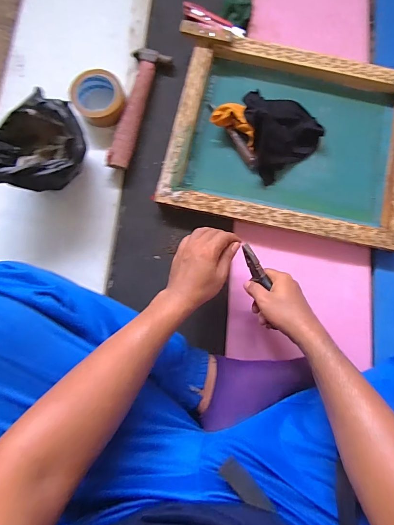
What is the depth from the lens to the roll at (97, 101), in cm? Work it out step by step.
Edge pixels: (97, 68), (97, 127)
Actual size parallel to the image plane ≈ 11.6 cm
Apparent size = 127 - 68 = 59 px
Focal length ≈ 320 px
Depth = focal length · actual size / apparent size = 320 · 11.6 / 59 = 62.9 cm
